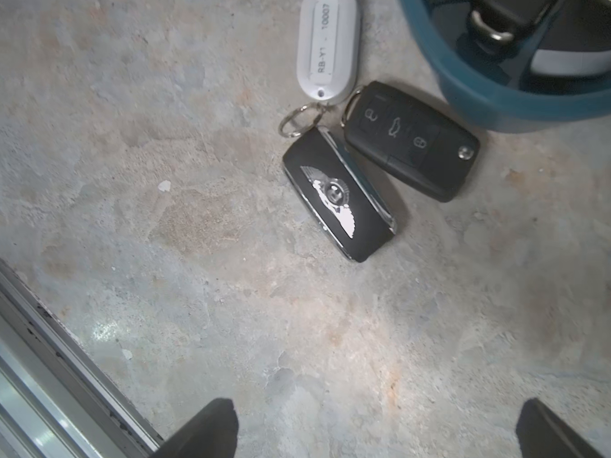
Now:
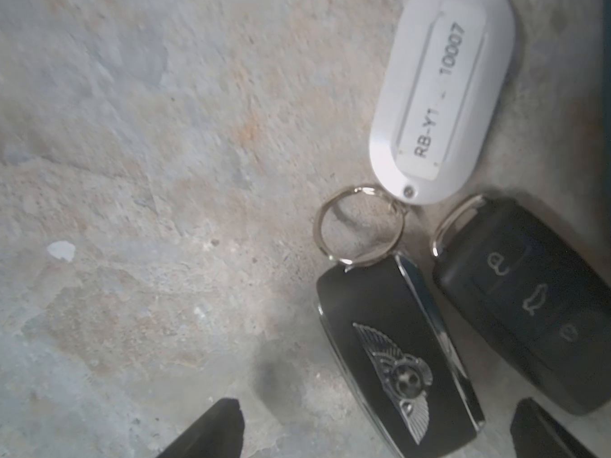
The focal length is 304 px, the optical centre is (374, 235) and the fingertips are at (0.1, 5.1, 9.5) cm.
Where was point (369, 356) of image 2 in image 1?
[311, 183]
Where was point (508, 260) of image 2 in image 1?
[376, 111]
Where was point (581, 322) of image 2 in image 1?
[426, 134]
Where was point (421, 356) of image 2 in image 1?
[340, 177]
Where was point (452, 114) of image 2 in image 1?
[332, 47]
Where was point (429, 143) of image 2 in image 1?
[324, 64]
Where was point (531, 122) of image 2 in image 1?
[387, 43]
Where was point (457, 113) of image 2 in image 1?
[335, 45]
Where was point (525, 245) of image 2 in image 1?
[383, 99]
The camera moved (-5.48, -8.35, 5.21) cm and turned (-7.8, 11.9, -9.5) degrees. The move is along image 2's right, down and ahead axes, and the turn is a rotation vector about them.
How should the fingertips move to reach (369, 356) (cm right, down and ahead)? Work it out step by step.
In image 1: (311, 183)
Lens distortion: small
With the camera's turn undone = (311, 183) rotated by (7.8, -11.9, 9.5) degrees = (252, 118)
Parallax in y = 118 - 356 = -238 px
Pixels from centre = 118 - 235 = -117 px
Depth = (focal length * move down - pixels from centre * move ahead) / parallax = (304 * (-8.35) - (-117) * 5.21) / (-238) = (-2538.4 - (-609.57)) / (-238) = -1928.83 / (-238) = 8.1 cm
Right of the camera ~ -0.1 cm
Down from the camera ~ 3.0 cm
Offset = (right, down, depth) - fingertips = (-0.1, 3.0, 8.1) - (0.1, 5.1, 9.5) = (-0.2, -2.1, -1.4) cm
Would closing now pinch that exact spot? no
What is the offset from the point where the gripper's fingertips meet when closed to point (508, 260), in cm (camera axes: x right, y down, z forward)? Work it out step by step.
In image 1: (376, 111)
Lens distortion: small
With the camera's turn undone = (376, 111) rotated by (7.8, -11.9, 9.5) degrees = (336, 54)
Parallax in y = 54 - 260 = -206 px
Pixels from centre = 54 - 235 = -181 px
Depth = (focal length * move down - pixels from centre * move ahead) / parallax = (304 * (-8.35) - (-181) * 5.21) / (-206) = (-2538.4 - (-943.01)) / (-206) = -1595.39 / (-206) = 7.7 cm
Right of the camera = (x - centre x) * depth / focal length = (508 - 374) * 7.7 / 304 = 3.4 cm
Down from the camera = (y - centre y) * depth / focal length = (260 - 235) * 7.7 / 304 = 0.6 cm
Offset = (right, down, depth) - fingertips = (3.4, 0.6, 7.7) - (0.1, 5.1, 9.5) = (3.3, -4.5, -1.8) cm
Would closing now pinch that exact spot? no
